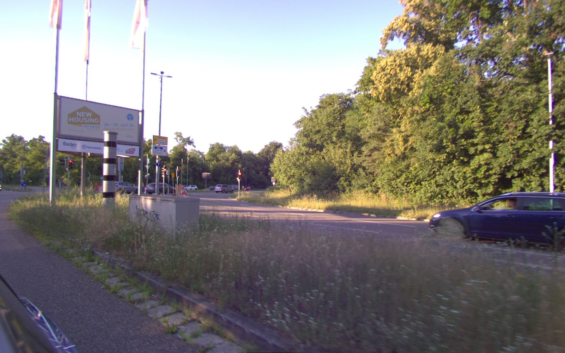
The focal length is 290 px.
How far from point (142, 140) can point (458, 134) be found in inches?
711

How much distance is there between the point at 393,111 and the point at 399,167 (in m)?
14.4

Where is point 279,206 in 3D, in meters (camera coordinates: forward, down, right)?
(24.36, 2.48, 0.09)

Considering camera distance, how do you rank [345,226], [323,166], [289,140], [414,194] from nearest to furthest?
[345,226]
[414,194]
[323,166]
[289,140]

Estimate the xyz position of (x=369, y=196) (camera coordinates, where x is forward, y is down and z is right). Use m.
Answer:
(24.69, 1.75, 7.69)

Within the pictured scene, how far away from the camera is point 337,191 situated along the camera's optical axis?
28232mm

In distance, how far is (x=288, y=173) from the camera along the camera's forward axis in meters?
35.5

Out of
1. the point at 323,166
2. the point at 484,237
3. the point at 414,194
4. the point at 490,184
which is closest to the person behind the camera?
the point at 484,237

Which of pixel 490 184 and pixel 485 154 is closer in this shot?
pixel 485 154

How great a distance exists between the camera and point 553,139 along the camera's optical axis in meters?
17.4

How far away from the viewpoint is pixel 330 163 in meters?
30.1

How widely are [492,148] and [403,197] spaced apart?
6816 mm

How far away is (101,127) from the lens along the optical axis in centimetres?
1232

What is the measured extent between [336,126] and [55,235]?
1454 inches

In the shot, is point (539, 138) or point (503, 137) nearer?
point (539, 138)

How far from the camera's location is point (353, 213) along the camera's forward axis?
60.5 feet

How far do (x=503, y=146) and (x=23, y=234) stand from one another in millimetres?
22262

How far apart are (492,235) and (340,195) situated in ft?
63.1

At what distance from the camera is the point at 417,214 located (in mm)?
16528

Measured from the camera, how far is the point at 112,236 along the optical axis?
495 inches

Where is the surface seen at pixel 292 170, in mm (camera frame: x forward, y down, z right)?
(35922, -648, 1690)

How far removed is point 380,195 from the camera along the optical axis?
25.7 meters

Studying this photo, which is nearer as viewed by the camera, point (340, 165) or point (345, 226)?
point (345, 226)
